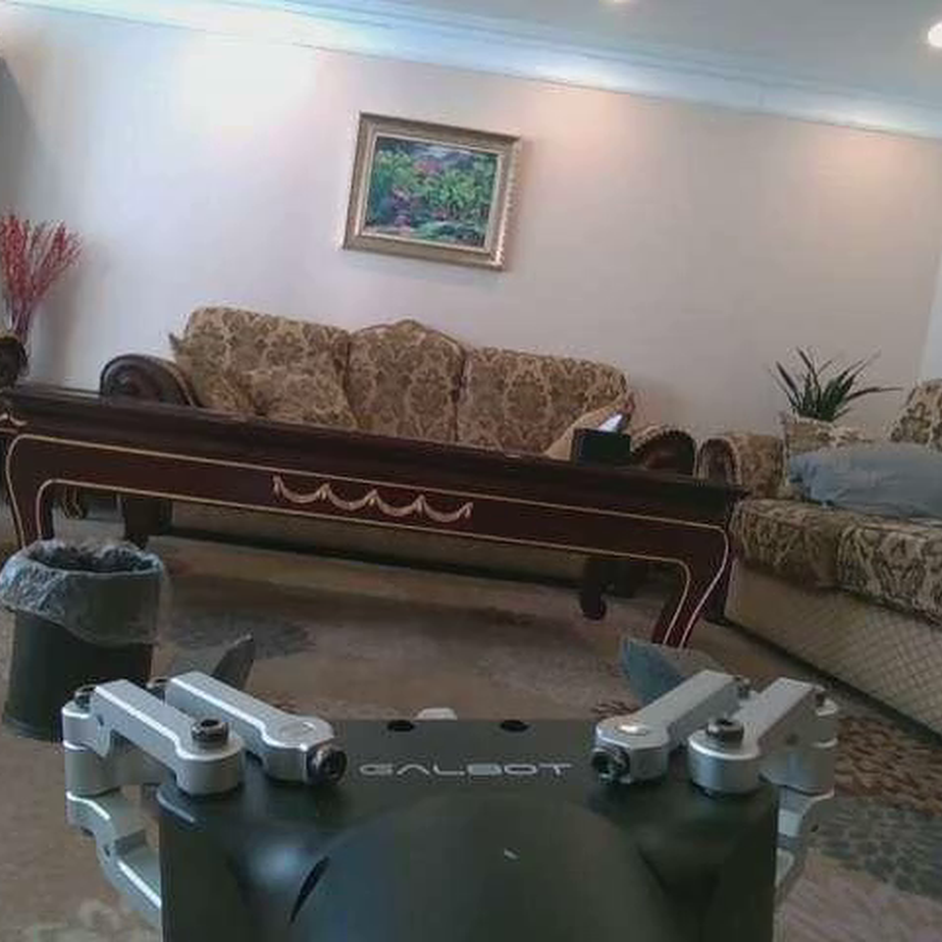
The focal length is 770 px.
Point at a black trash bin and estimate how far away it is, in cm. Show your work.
Pixel: (85, 599)
Endpoints: (13, 638), (152, 646)
Apparent span = √((152 − 13)² + (646 − 638)²) = 139 px
Real span ≈ 20.8 cm
Distance = focal length × real span / apparent span = 770 × 20.8 / 139 = 115.2 cm
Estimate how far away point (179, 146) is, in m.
3.771
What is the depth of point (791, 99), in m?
3.814
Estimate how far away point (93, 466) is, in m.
1.771
